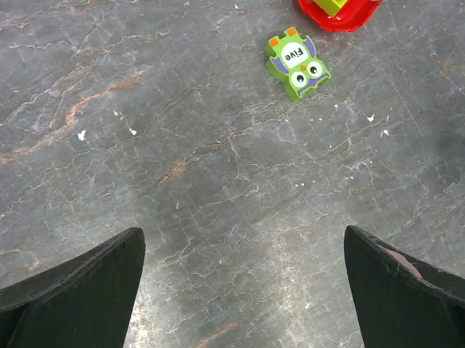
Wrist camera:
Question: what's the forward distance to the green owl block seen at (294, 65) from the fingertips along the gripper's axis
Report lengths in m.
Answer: 0.26

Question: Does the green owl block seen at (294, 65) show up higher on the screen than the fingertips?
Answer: yes

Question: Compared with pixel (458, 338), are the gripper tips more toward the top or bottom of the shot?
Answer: top

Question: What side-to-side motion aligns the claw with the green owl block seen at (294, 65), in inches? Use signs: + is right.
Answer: 2

